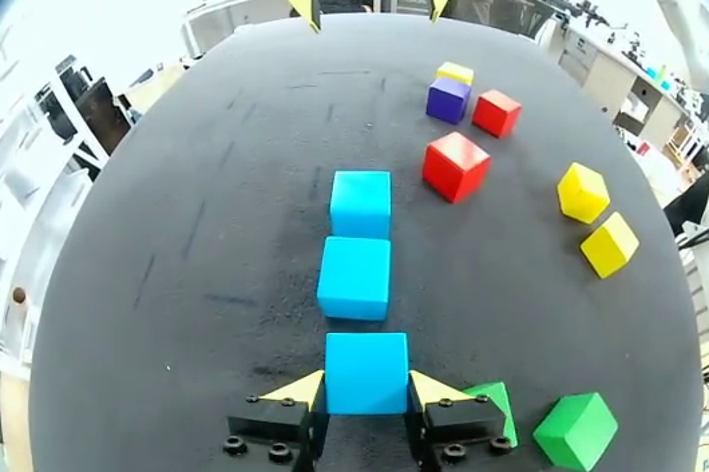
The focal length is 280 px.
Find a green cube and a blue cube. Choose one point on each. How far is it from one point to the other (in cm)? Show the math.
Green cube: at (574, 435), depth ≈ 8.4 cm
Blue cube: at (367, 376), depth ≈ 9.7 cm
Difference in the image plane ≈ 10.1 cm
Depth difference = 9.7 - 8.4 = 1.3 cm
Distance = √(difference in the image plane² + depth difference²) = √(10.1² + 1.3²) = 10.2 cm
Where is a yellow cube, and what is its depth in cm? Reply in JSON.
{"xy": [583, 195], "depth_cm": 15.0}
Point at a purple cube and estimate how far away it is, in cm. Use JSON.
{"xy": [447, 94], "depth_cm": 19.3}
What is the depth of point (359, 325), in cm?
14.2
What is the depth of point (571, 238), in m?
0.16
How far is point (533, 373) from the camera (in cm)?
12.5
